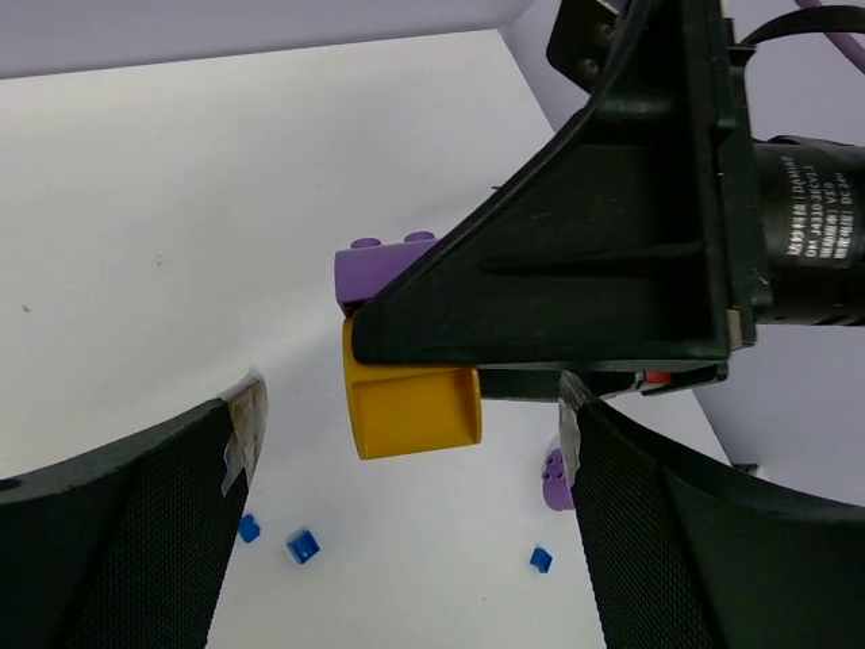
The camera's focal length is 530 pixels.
**Distance between end-effector fingertips and the purple studded lego at (557, 494), in cm? Return JSON.**
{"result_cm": 39.6}

